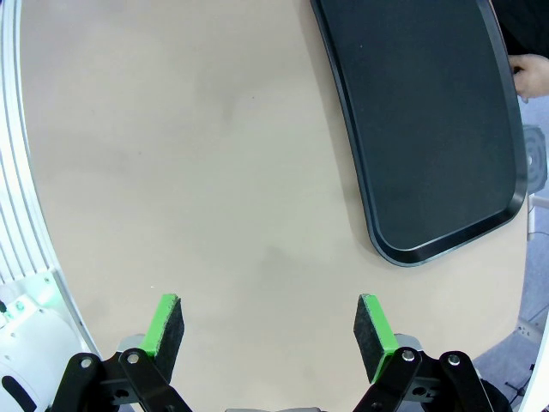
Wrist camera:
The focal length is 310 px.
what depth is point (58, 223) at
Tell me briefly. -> Roughly 0.259 m from the viewpoint.
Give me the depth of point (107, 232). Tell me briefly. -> Approximately 0.269 m.
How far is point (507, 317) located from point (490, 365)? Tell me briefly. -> Roughly 1.845 m in a straight line.
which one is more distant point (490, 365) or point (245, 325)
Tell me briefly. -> Point (490, 365) is deeper.
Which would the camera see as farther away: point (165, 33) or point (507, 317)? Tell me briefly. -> The more distant is point (507, 317).
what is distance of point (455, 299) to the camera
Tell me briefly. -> About 0.350 m from the camera.
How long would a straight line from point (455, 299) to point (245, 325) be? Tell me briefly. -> The distance is about 0.273 m.
